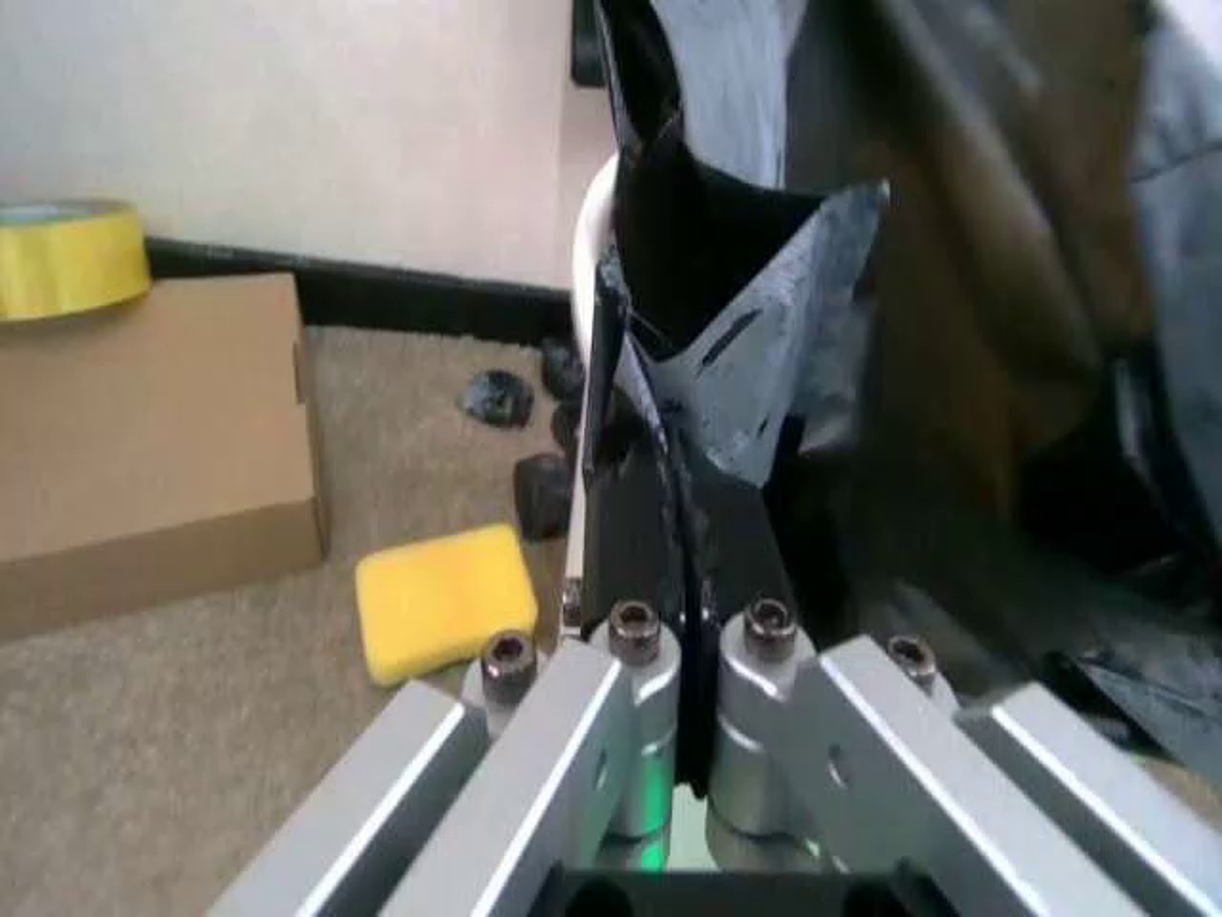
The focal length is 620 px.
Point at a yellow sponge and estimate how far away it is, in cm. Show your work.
Location: (445, 598)
Edges: (359, 626), (527, 575)
Apparent size = √((527 - 359)² + (626 - 575)²) = 176 px
Actual size ≈ 11.4 cm
Depth = focal length × actual size / apparent size = 620 × 11.4 / 176 = 40.2 cm
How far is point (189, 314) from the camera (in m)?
0.44
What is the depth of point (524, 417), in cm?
55.2
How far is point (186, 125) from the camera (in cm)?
43.8
